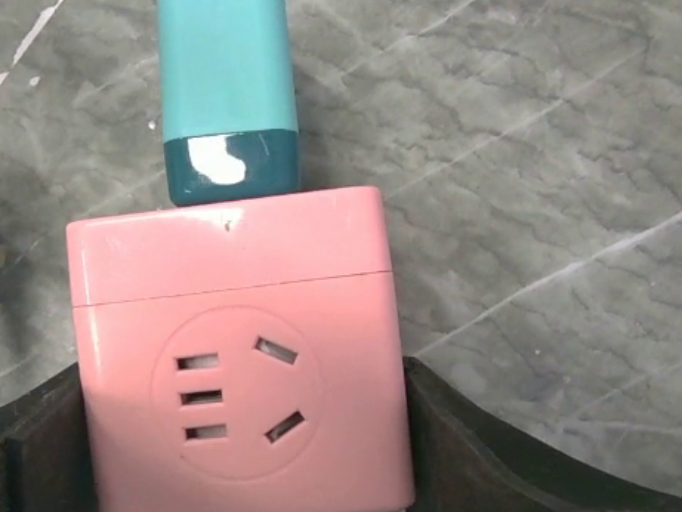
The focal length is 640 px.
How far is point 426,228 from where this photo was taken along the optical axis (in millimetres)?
174

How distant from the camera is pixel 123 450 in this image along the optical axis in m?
0.114

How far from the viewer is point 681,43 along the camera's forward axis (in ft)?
0.575

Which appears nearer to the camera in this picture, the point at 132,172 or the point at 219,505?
the point at 219,505

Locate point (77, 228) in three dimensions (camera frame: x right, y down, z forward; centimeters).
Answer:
(-5.0, -0.5, 11.7)

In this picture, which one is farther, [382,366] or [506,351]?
[506,351]

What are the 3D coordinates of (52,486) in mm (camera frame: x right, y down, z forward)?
(-47, 37, 98)

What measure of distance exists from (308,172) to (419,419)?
0.264 feet

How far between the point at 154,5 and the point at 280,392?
118 mm

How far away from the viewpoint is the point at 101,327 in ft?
0.376

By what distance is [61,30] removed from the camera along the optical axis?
6.90 inches

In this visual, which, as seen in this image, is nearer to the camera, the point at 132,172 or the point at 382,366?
the point at 382,366

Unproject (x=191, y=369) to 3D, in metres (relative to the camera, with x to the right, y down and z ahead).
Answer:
(-0.028, 0.021, 0.116)

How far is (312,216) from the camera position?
119 millimetres

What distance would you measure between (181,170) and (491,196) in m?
0.087

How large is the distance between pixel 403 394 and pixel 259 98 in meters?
0.062

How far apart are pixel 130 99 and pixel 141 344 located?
87 millimetres

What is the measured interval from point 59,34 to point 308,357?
12.3 centimetres

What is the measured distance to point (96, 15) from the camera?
17.5 centimetres

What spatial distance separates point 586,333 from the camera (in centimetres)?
17.3

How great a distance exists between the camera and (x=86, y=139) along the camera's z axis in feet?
0.572
